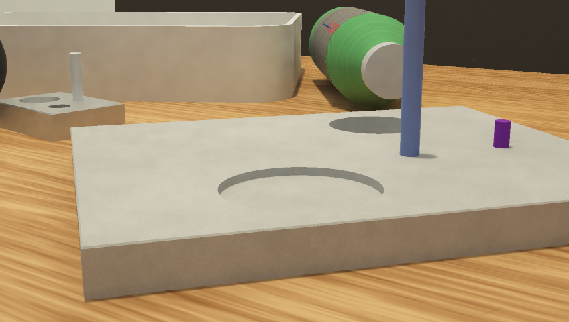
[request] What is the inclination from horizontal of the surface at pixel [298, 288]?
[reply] around 0°
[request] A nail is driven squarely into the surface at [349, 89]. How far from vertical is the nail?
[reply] around 51°
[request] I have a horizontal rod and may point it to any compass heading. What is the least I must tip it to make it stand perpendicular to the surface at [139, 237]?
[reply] around 90°
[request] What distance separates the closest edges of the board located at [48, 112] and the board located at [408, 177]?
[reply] around 1.5 in
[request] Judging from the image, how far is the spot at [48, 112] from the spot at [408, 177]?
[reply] around 7.9 in
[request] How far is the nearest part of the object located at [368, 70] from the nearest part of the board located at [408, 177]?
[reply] around 1.3 in
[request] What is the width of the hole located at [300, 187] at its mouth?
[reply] around 2.1 in
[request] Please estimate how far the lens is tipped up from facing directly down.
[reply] around 76°
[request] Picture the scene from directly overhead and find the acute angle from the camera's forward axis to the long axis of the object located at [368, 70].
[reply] around 4°
